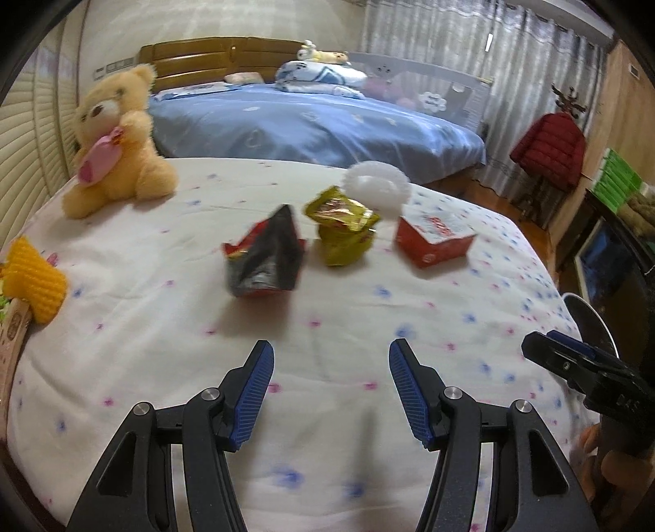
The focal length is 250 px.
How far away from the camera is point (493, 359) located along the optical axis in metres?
0.18

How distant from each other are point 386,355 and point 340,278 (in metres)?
0.08

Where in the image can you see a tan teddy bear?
(120, 140)

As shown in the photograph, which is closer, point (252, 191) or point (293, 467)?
point (293, 467)

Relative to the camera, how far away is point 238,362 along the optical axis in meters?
0.15

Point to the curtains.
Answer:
(441,43)

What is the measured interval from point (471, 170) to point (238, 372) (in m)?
1.75

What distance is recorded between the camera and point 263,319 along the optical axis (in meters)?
0.18

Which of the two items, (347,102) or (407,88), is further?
(407,88)

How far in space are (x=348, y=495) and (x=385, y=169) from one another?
313 millimetres

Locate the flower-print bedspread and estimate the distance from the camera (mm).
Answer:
(327, 429), 133 mm

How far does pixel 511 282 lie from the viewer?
25.9 cm

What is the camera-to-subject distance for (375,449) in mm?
127

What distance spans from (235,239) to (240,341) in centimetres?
10.9

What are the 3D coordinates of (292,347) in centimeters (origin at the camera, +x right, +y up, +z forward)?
(-2.7, -4.2, 16.5)

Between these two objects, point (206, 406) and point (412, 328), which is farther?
point (412, 328)

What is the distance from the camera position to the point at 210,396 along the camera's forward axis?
7.4cm

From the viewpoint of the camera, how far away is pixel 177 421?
2.59 inches

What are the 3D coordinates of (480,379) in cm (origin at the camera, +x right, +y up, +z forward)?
(11.4, -7.4, 16.8)

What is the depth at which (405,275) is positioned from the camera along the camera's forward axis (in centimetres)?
23.1
